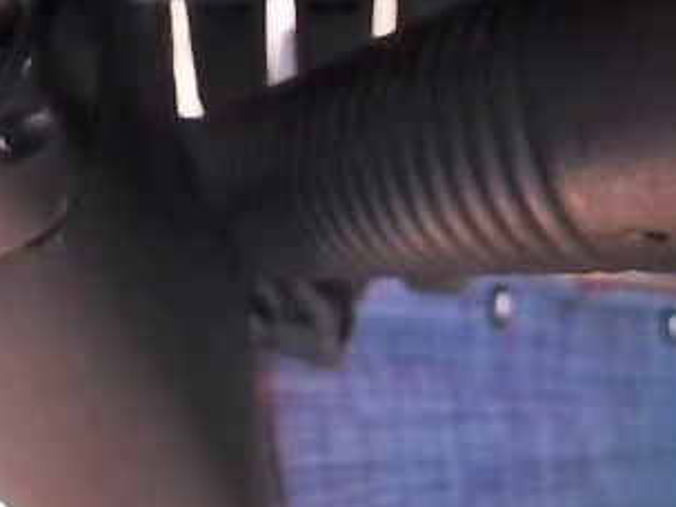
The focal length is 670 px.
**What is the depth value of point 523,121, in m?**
0.083 m.

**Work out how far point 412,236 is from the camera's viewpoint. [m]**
0.097 m.

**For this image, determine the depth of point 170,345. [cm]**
9.2 cm.

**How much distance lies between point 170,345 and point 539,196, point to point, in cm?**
5.2 cm.

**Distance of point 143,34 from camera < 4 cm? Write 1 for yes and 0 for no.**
0

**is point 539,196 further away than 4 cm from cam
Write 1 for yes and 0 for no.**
1

